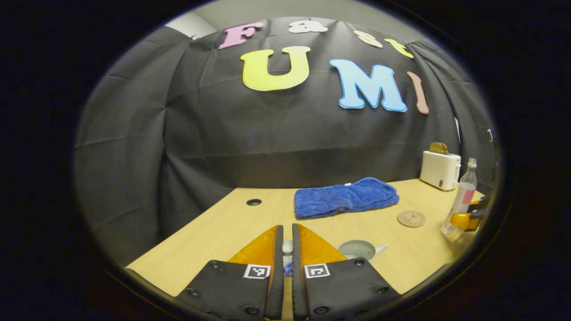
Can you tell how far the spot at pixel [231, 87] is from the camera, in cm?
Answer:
54.7 cm.
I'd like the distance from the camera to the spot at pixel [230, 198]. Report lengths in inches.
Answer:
22.5 in.
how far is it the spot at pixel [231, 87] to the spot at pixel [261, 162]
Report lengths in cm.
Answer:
43.7 cm.
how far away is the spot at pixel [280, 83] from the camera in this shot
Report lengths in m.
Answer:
0.541 m.
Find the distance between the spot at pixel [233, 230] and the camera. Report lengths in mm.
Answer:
327 mm.
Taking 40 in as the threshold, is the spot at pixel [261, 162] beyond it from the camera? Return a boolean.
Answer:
False
